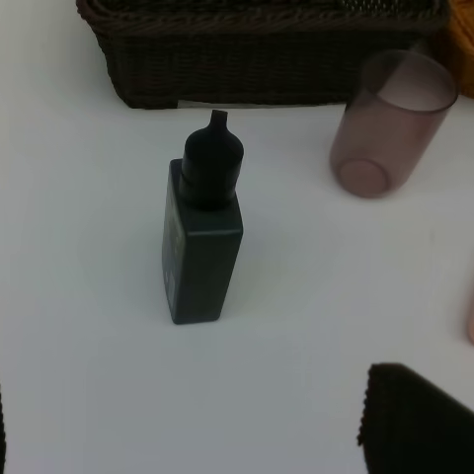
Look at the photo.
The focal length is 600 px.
How far to the side of the end effector does the dark basket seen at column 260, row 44 lie? Reply in plain English.
7.4 cm right, approximately.
In which lateral direction, left or right, does the cup sit relative to the gripper? Reply in plain English.
I'm going with right.
So if I just push forward from here, do I pass within 3 cm of the pump bottle?
No
How far must the jaws travel forward to reach the level of the dark basket? Reply in plain English.
40.1 cm along the approach axis.
how far do the fingers have to go forward to get to the cup
Reply in plain English.
Looks like 32.2 cm.
In the gripper's frame, where vertically is the dark basket compared with the gripper's line of pointing? Reply in plain English.
Go 3.0 cm up.
